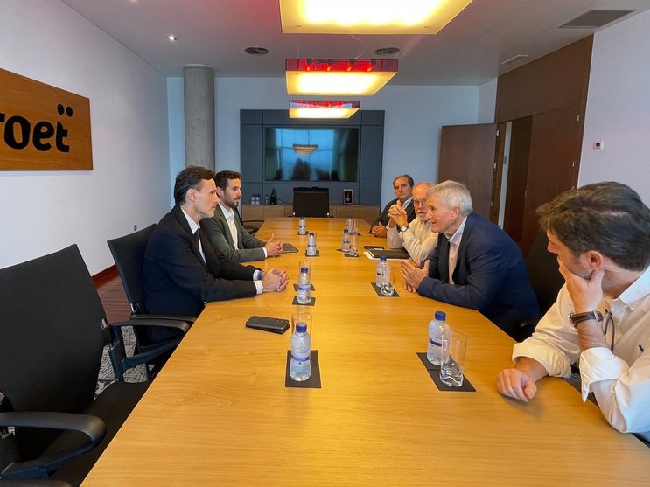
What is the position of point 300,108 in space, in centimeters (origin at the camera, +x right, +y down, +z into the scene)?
(-27, -140, 452)

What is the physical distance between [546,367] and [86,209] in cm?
448

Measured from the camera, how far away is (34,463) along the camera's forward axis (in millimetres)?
1086

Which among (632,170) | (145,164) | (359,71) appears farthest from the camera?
(145,164)

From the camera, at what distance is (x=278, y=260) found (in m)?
2.97

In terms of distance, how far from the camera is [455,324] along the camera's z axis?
5.75ft

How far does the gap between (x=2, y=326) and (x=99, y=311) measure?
17.8 inches

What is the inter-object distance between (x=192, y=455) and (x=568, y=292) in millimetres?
1185

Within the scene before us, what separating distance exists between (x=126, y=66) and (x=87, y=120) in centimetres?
147

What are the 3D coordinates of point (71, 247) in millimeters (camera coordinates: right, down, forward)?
(-946, 17, 1542)

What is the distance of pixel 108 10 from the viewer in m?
4.10

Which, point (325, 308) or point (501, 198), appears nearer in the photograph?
point (325, 308)

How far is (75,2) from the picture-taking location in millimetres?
3884

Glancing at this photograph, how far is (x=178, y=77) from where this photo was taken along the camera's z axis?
707cm

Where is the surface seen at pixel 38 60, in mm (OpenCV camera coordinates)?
(-2465, -1575, 3539)

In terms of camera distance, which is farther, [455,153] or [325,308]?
[455,153]

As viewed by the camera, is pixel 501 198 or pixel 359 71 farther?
pixel 501 198

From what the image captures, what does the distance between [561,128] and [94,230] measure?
570cm

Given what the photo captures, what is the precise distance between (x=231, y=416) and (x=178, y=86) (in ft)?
23.6

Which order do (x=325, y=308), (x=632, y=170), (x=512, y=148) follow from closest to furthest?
(x=325, y=308), (x=632, y=170), (x=512, y=148)

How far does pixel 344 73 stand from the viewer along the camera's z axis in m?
2.52

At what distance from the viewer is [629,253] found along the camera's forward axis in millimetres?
1180

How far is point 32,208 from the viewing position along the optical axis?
11.4 ft
